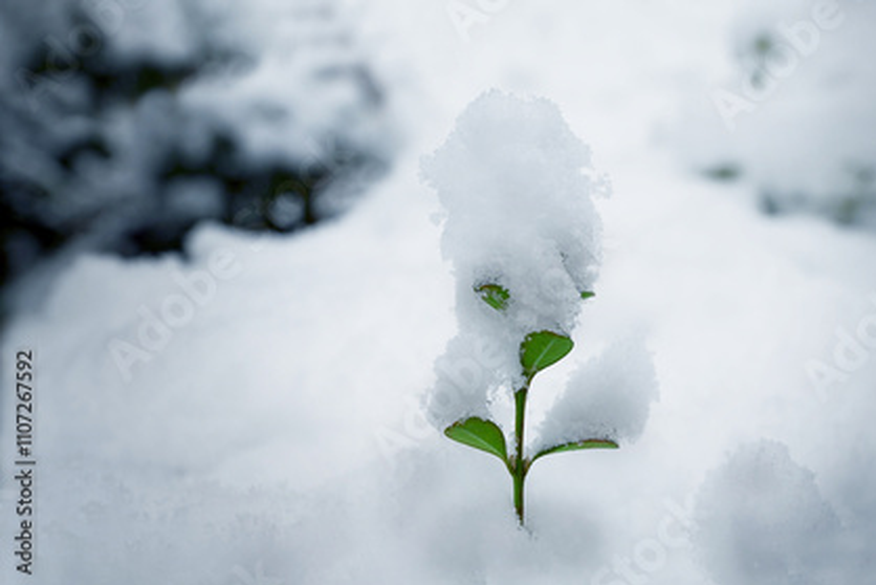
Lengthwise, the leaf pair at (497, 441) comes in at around 5 cm.
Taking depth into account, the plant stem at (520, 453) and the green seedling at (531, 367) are 3 cm apart.
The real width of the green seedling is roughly 5 cm.
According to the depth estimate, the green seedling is 23 cm from the camera.
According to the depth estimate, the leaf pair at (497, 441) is 23 cm from the camera.
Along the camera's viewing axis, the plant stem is 24 cm out.
